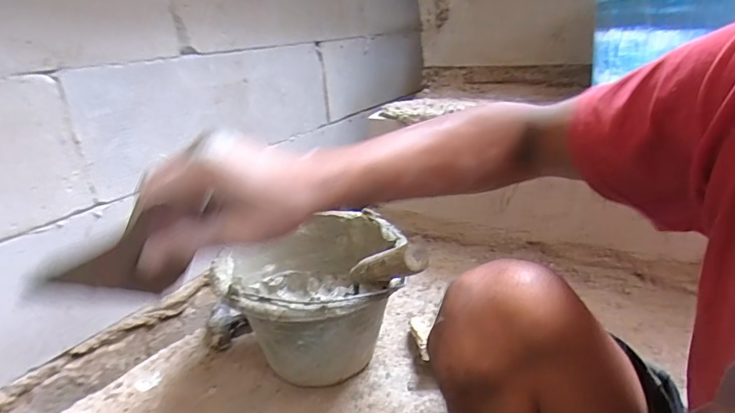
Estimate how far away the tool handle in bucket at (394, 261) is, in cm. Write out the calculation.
Edge pixels: (350, 278), (427, 252)
Real size ≈ 9.1 cm
Size in pixels = √((427 - 350)² + (278 - 252)²) = 81 px
Focal length ≈ 450 px
Distance from the camera = focal length · real size / size in pixels = 450 · 9.1 / 81 = 50.6 cm
